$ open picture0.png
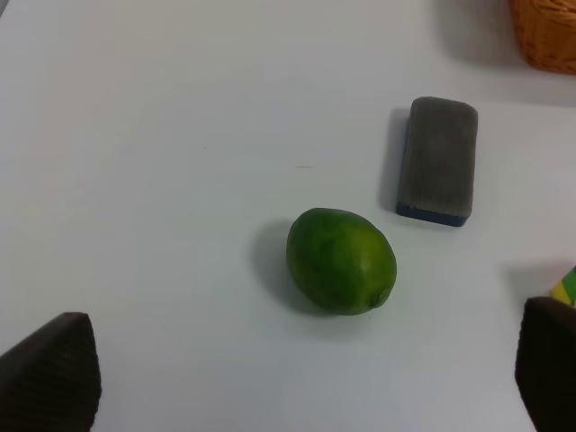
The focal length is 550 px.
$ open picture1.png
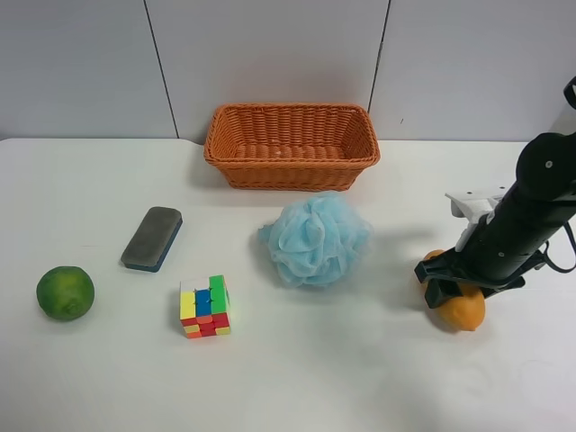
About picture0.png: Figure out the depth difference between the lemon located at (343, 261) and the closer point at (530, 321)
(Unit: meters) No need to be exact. It's 0.14 m farther away.
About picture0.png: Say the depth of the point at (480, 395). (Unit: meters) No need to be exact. Estimated at 0.26 m.
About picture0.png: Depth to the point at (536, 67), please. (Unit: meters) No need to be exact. It's 0.35 m away.
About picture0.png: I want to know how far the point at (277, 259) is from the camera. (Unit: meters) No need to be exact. I'd say 0.29 m.
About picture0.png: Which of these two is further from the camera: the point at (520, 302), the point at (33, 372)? Looks like the point at (520, 302).
